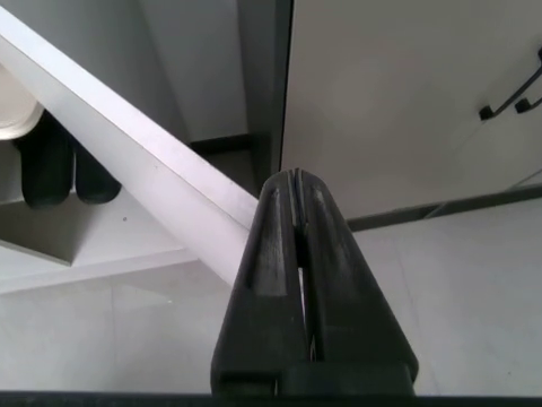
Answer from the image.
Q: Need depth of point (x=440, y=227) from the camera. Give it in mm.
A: 1012 mm
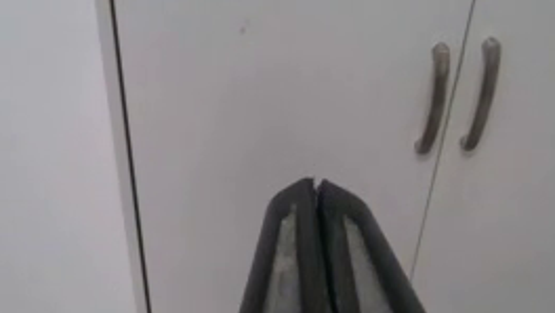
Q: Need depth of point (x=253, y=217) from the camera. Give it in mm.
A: 588 mm
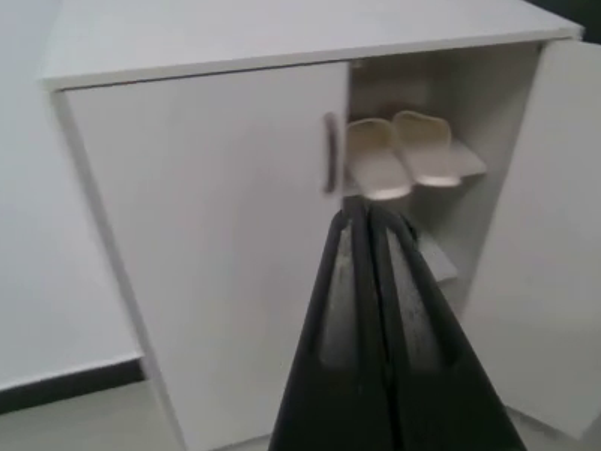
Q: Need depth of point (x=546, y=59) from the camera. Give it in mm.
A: 537 mm
